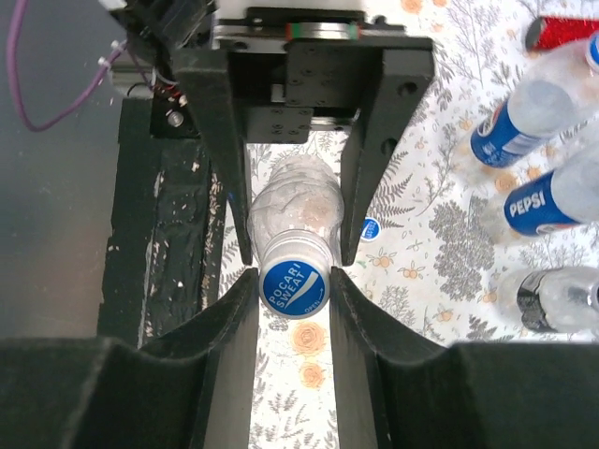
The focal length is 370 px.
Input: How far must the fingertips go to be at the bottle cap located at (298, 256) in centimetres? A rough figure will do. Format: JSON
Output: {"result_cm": 1}
